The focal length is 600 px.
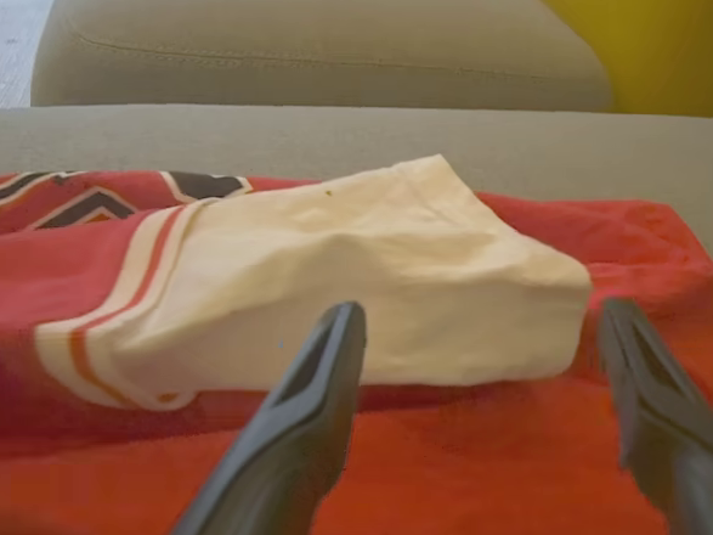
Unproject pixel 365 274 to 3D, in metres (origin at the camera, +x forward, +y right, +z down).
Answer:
(0.153, 0.002, 0.001)

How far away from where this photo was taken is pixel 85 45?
52.3cm

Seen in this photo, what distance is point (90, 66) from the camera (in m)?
0.52

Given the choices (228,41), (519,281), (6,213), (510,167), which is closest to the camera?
(519,281)

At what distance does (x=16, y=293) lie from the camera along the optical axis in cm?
17.7

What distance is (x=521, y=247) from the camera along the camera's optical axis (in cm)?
15.3

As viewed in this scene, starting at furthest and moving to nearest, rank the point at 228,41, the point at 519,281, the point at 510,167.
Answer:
the point at 228,41 > the point at 510,167 > the point at 519,281

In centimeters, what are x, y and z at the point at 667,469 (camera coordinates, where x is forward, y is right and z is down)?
(7.2, 4.0, 2.6)

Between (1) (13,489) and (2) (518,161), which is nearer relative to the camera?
(1) (13,489)

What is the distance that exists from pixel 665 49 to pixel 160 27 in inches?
19.96

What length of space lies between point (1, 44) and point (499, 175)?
122.2 centimetres

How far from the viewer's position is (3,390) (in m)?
0.16

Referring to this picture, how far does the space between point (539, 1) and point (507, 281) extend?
72.7 centimetres

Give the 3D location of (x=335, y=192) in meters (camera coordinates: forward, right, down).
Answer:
(0.195, -0.006, -0.024)

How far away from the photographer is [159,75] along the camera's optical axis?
0.52 metres

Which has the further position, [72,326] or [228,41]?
[228,41]

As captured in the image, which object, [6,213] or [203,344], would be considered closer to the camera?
[203,344]

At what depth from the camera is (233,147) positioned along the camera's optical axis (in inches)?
13.05

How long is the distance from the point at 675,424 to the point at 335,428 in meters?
0.04

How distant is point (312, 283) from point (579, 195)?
21.6 centimetres

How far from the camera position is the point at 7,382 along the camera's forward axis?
0.532 feet

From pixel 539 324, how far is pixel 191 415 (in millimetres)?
90

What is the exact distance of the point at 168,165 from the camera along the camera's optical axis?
12.21 inches
